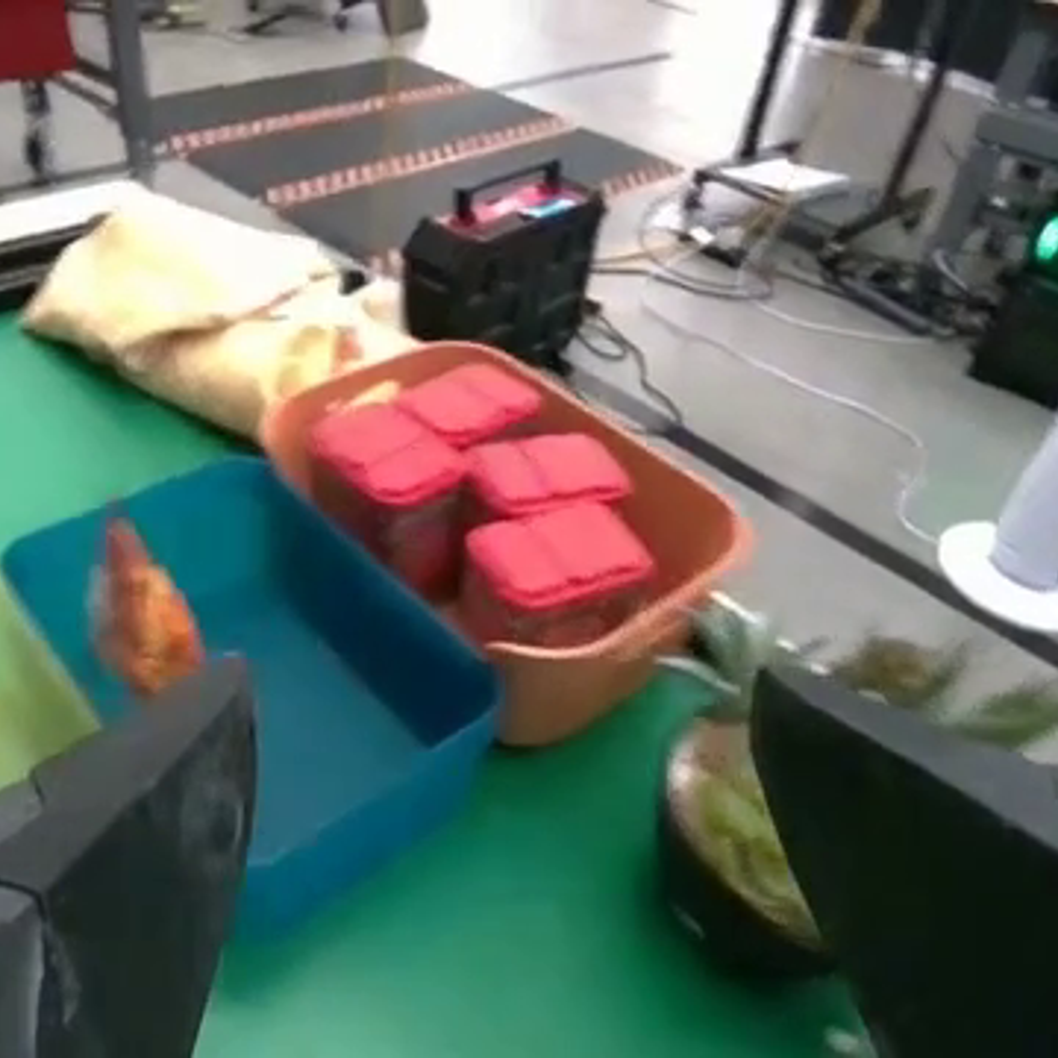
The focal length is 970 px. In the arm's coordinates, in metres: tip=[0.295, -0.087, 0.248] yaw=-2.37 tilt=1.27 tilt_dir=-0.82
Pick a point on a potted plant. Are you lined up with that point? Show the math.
Potted plant: pixel (727, 883)
Where the gripper would land if lowered straight down: below the picture
Offset right in the picture ≈ 0.098 m
Offset up in the picture ≈ 0.099 m
Picture right, in the arm's axes = (cos(yaw), sin(yaw)) = (cos(-2.37), sin(-2.37)) = (-0.717, -0.697)
Picture up, in the arm's axes = (-sin(yaw), cos(yaw)) = (0.697, -0.717)
Move = offset right * picture right + offset up * picture up = 0.098 * (-0.717, -0.697) + 0.099 * (0.697, -0.717) = (-0.001, -0.139) m
Goal = tip + move = (0.295, -0.087) + (-0.001, -0.139) = (0.294, -0.226) m
Length of the move = sqrt((-0.001)^2 + (-0.139)^2) = 0.139 m
Lined up (within 0.02 m)? 0.139 >= 0.02, so no
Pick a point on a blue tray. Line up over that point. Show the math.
Blue tray: pixel (374, 686)
Where the gripper would land if lowered straight down: below the picture
Offset right in the picture ≈ -0.019 m
Offset up in the picture ≈ 0.220 m
Picture right, in the arm's axes = (cos(yaw), sin(yaw)) = (cos(-2.37), sin(-2.37)) = (-0.717, -0.697)
Picture up, in the arm's axes = (-sin(yaw), cos(yaw)) = (0.697, -0.717)
Move = offset right * picture right + offset up * picture up = -0.019 * (-0.717, -0.697) + 0.220 * (0.697, -0.717) = (0.167, -0.144) m
Goal = tip + move = (0.295, -0.087) + (0.167, -0.144) = (0.462, -0.231) m
Length of the move = sqrt(0.167^2 + (-0.144)^2) = 0.221 m
Lined up already (within 0.02 m)? 0.221 >= 0.02, so no
